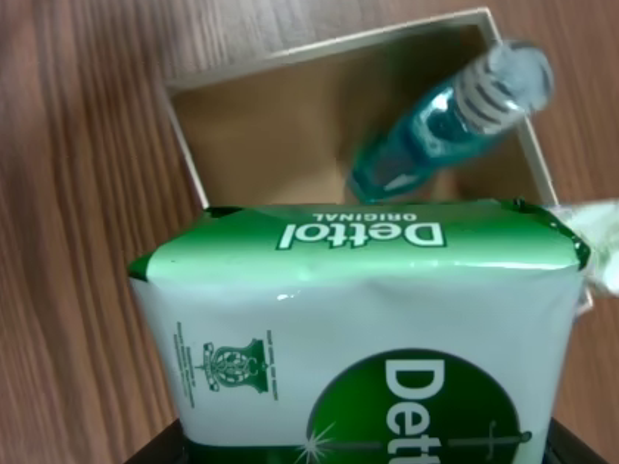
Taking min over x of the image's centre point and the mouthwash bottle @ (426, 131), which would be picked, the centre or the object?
the centre
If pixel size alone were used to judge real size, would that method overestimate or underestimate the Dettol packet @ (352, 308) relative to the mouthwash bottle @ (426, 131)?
overestimate
